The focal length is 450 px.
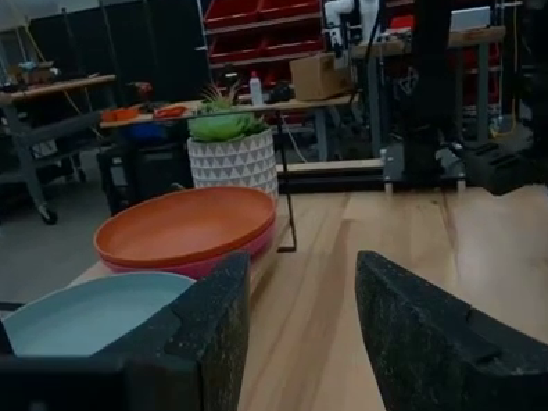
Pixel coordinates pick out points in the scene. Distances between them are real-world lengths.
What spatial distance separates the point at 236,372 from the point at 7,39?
633.8cm

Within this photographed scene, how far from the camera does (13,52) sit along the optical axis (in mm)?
5256

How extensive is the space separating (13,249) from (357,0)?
9.582ft

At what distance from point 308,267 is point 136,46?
14.999 ft

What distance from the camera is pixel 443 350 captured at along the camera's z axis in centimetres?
6.6

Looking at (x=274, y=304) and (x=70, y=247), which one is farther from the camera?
(x=70, y=247)

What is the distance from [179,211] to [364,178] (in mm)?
325

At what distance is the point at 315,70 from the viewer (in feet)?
8.421

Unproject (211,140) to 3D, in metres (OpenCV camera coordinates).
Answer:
(-0.092, -0.095, 0.661)

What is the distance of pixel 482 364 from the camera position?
5.9 cm

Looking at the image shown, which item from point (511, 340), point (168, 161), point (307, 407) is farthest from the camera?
point (168, 161)

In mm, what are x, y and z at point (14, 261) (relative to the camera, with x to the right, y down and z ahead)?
(-1782, 386, 3055)

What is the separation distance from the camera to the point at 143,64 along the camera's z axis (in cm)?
453.0

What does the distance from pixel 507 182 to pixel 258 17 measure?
3407mm

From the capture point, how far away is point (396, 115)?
67.5 cm

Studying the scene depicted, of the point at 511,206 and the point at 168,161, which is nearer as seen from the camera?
the point at 511,206

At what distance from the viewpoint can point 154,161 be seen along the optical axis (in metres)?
3.050

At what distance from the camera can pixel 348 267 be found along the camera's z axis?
0.514 m

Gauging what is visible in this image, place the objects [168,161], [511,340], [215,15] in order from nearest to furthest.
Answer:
[511,340] < [168,161] < [215,15]

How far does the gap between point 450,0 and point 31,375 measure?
0.635 m

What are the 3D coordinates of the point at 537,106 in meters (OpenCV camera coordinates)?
(0.217, -0.082, 0.368)

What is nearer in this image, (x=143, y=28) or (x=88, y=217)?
(x=88, y=217)

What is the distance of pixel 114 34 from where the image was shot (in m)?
4.573
